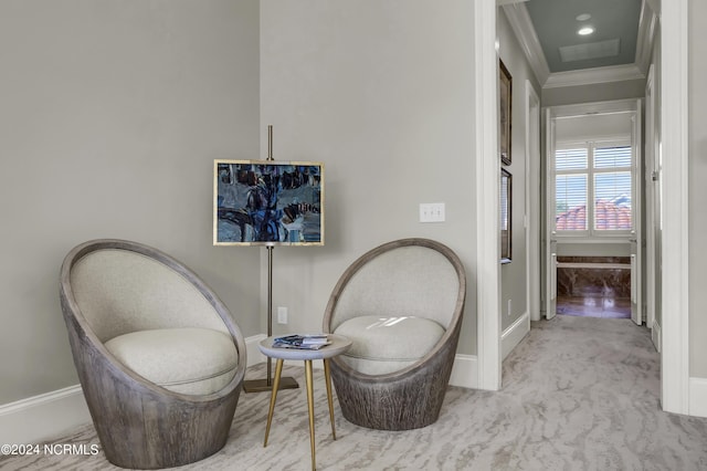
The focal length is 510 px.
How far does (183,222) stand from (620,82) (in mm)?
5164

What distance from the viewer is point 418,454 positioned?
2.02 m

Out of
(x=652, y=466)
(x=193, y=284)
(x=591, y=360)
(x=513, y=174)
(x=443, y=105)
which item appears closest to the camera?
(x=652, y=466)

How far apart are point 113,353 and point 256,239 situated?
1.16 meters

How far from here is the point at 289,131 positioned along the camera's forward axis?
3.51 m

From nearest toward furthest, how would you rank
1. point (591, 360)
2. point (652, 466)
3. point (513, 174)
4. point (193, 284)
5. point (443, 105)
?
point (652, 466) → point (193, 284) → point (443, 105) → point (591, 360) → point (513, 174)

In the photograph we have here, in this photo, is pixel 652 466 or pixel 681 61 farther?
pixel 681 61

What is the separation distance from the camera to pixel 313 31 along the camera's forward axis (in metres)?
3.45

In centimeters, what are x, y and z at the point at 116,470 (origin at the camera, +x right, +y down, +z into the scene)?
(-86, 85, 186)

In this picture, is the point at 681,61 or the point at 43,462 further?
the point at 681,61

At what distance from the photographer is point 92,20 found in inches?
96.5

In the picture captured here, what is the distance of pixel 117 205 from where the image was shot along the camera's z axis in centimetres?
257

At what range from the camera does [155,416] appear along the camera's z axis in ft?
5.90

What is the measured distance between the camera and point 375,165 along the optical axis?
3.26m

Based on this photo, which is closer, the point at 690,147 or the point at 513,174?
the point at 690,147

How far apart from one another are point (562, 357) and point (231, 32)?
3.28 m

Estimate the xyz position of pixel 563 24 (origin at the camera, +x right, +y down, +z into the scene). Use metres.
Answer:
(1.92, -1.92, 4.64)

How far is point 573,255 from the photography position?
802 cm

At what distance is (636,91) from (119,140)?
5.49 m

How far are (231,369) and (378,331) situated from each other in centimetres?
66

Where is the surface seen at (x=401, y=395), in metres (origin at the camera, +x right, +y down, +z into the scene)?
(0.21, 0.70, 2.22)

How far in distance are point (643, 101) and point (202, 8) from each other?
4.83 meters

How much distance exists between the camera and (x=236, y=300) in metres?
3.37
